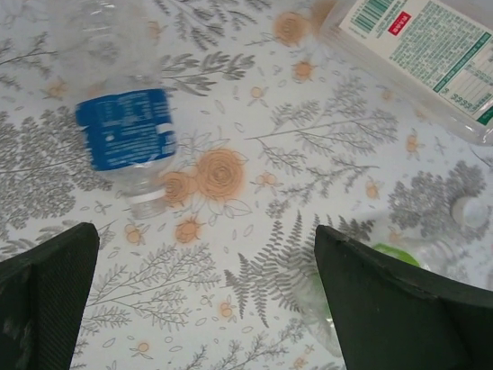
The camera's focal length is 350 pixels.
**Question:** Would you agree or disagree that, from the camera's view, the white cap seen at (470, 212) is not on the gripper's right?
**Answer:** Disagree

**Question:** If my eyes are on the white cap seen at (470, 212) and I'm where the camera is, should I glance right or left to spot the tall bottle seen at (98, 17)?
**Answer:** Left

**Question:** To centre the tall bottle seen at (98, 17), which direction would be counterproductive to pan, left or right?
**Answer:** Right

